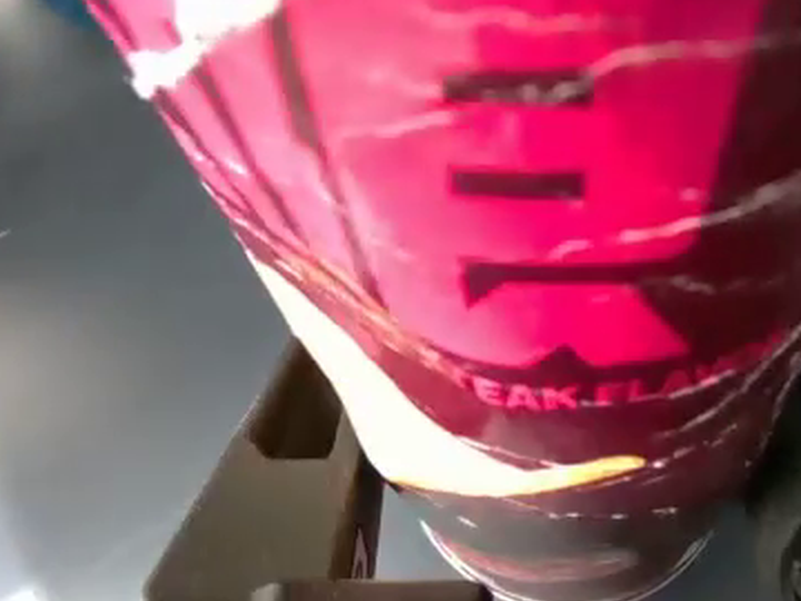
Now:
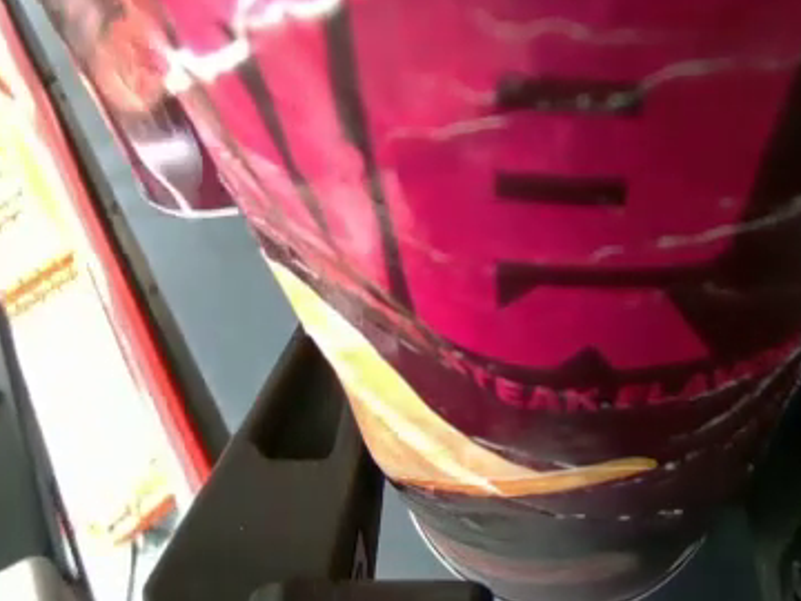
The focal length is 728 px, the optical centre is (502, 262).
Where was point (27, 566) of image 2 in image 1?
out of view
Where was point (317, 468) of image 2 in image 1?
on the gripper
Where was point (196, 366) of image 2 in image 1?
out of view
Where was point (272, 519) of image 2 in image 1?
on the gripper
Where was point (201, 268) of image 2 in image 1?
out of view
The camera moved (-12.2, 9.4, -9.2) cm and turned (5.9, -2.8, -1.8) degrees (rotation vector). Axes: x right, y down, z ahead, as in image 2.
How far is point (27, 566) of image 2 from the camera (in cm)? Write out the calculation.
In image 1: out of view, so can't triangulate
Depth by eye ≈ 33.4 cm
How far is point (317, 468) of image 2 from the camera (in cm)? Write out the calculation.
In image 1: it moves with the camera, so can't triangulate
Depth by eye ≈ 8.5 cm
